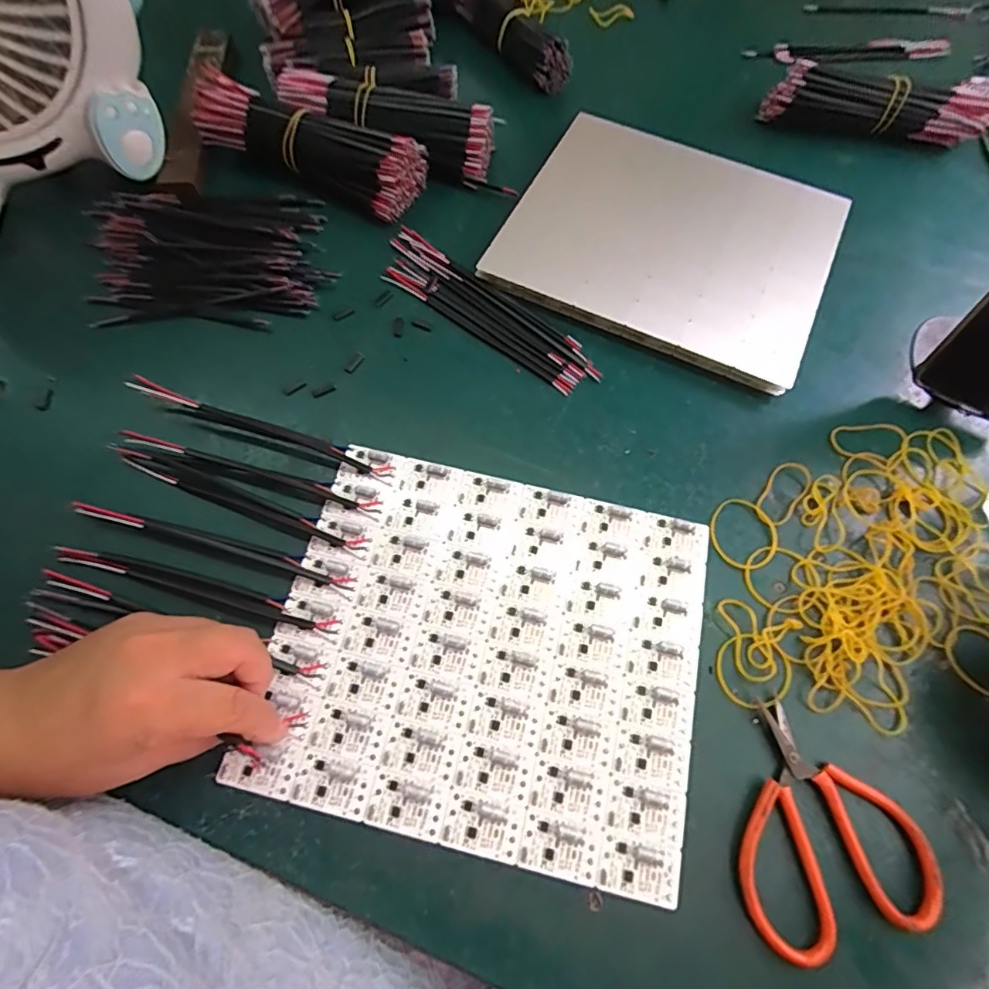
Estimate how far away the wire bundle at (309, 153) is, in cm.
42.7
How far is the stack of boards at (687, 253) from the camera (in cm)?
41.4
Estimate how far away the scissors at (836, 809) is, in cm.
26.6
